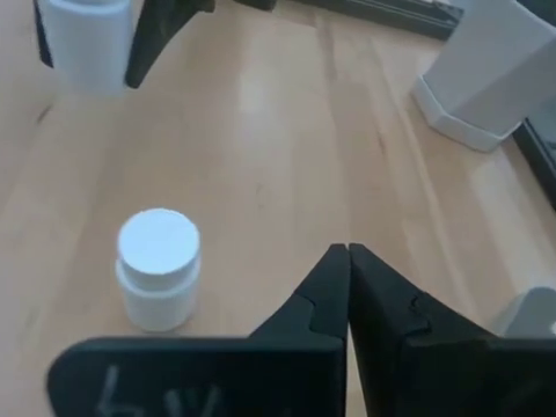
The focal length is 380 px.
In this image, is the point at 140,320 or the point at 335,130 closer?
the point at 140,320

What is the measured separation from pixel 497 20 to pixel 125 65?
0.313 m

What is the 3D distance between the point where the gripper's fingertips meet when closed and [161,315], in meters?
0.129

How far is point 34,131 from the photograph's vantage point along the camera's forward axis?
283 mm

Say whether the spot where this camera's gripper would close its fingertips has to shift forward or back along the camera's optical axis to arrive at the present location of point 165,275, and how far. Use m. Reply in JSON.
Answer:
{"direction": "forward", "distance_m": 0.064}

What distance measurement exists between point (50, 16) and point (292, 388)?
0.207m

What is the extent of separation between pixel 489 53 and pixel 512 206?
0.496ft

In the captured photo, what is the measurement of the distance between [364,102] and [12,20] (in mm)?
337

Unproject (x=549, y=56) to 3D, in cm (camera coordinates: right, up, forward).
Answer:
(23.6, 13.2, 30.5)

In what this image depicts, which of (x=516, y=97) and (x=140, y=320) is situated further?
(x=516, y=97)

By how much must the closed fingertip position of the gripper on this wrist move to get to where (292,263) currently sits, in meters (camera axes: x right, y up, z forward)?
(-0.009, -0.021, 0.159)

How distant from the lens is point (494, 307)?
28.4 cm

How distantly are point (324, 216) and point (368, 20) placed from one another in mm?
372

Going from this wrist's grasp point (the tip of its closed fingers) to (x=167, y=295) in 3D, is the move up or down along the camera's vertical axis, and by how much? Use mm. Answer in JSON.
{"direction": "down", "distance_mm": 24}

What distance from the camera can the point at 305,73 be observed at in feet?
1.348

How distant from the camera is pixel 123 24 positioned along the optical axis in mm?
188

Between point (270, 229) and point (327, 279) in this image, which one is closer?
point (327, 279)

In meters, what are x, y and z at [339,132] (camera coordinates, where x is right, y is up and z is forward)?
(0.061, 0.074, 0.366)

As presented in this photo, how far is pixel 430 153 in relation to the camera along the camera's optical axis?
1.247ft

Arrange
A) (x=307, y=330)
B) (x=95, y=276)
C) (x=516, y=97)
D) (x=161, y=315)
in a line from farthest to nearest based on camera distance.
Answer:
(x=516, y=97), (x=95, y=276), (x=161, y=315), (x=307, y=330)

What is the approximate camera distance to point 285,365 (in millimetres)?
34

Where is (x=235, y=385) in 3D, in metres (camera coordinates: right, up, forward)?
(-0.004, -0.016, 0.035)

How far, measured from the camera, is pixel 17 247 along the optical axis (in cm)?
23.2

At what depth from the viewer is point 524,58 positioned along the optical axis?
0.313m

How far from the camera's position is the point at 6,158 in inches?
10.44

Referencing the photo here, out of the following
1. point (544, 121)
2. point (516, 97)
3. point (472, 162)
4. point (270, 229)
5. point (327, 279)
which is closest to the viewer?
point (327, 279)

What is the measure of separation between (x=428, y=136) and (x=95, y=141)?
319 millimetres
